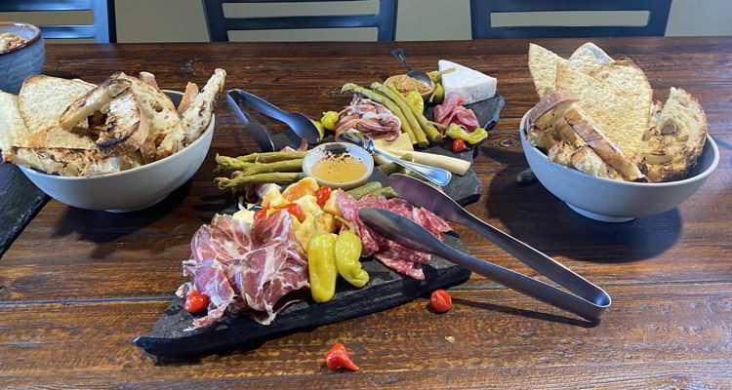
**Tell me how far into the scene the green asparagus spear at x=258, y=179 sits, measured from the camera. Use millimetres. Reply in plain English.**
The green asparagus spear at x=258, y=179 sits 790 millimetres from the camera.

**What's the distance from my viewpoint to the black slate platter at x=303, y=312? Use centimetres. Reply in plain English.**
The camera sees the black slate platter at x=303, y=312 at a depth of 63.9 centimetres.

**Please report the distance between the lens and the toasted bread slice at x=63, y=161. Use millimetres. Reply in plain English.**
Looking through the camera, the toasted bread slice at x=63, y=161 is about 684 millimetres away.

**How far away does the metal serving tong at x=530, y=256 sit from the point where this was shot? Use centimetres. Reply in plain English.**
Measured from the camera, the metal serving tong at x=530, y=256 is 67.7 centimetres away.

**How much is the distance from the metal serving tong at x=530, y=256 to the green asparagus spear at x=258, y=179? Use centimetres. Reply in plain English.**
The metal serving tong at x=530, y=256 and the green asparagus spear at x=258, y=179 sit about 30.2 centimetres from each other.

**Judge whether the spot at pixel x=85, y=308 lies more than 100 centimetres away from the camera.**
No

